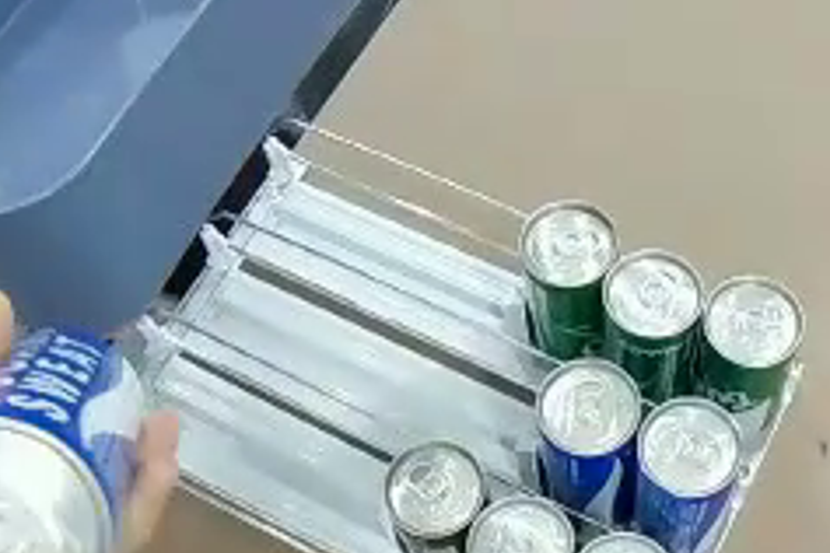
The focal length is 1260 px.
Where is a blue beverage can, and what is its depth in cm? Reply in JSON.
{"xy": [590, 400], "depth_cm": 61.5}
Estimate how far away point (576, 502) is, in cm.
67.2
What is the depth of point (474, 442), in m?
0.752
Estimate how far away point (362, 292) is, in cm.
79.5
